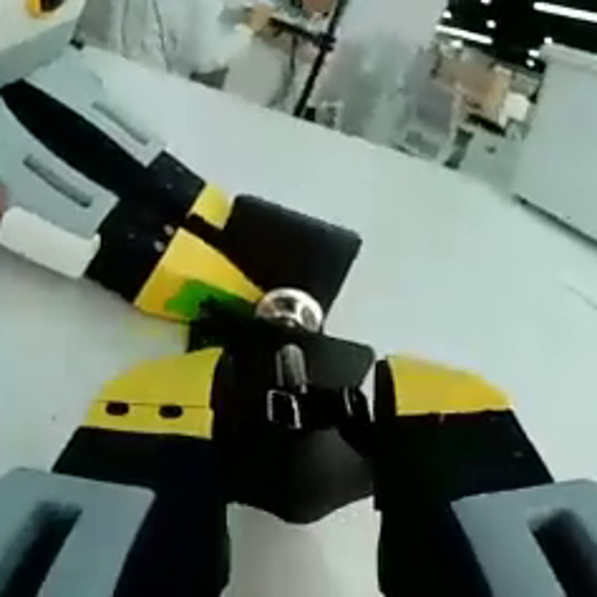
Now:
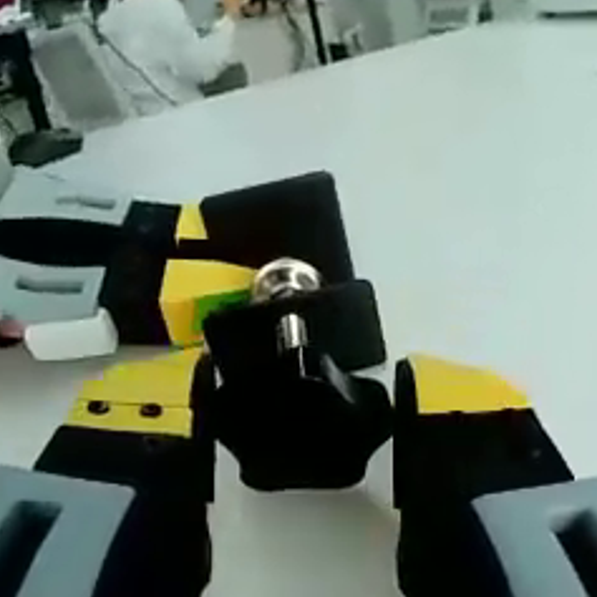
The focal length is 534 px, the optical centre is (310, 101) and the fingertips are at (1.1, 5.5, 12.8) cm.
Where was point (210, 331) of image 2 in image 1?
[212, 324]
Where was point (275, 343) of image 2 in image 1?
[276, 368]
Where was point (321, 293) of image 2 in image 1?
[317, 338]
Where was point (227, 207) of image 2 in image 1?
[264, 216]
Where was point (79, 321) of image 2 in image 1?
[70, 234]
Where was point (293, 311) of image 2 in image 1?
[297, 343]
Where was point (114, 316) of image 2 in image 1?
[102, 248]
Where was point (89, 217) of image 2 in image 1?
[118, 140]
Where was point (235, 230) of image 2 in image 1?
[258, 240]
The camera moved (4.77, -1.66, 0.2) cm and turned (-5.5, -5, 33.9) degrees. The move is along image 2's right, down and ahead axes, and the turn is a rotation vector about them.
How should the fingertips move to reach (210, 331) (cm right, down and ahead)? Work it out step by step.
Match in image 1: (212, 324)
Lens distortion: noticeable, but triangulation still works here
Corrected for the turn = (212, 324) rotated by (5.5, 5, -33.9) degrees = (380, 271)
Shift in x = 380 - 210 = 170 px
Pixels from centre = 380 - 310 = 70 px
Depth = (focal length * move right - pixels from centre * move ahead) / shift = (534 * 4.77 - 70 * 0.2) / 170 = (2547.18 - 14) / 170 = 2533.18 / 170 = 14.9 cm
Right of the camera ~ -3.0 cm
Down from the camera ~ 7.0 cm
Offset = (right, down, depth) - fingertips = (-3.0, 7.0, 14.9) - (1.1, 5.5, 12.8) = (-4.1, 1.5, 2.1) cm
Between the fingers? no
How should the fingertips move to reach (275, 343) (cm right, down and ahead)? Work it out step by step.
Match in image 1: (276, 368)
Lens distortion: noticeable, but triangulation still works here
Corrected for the turn = (276, 368) rotated by (5.5, 5, -33.9) degrees = (456, 273)
Shift in x = 456 - 275 = 181 px
Pixels from centre = 456 - 310 = 146 px
Depth = (focal length * move right - pixels from centre * move ahead) / shift = (534 * 4.77 - 146 * 0.2) / 181 = (2547.18 - 29.2) / 181 = 2517.98 / 181 = 13.9 cm
Right of the camera ~ -1.0 cm
Down from the camera ~ 6.8 cm
Offset = (right, down, depth) - fingertips = (-1.0, 6.8, 13.9) - (1.1, 5.5, 12.8) = (-2.1, 1.3, 1.1) cm
Between the fingers? maybe
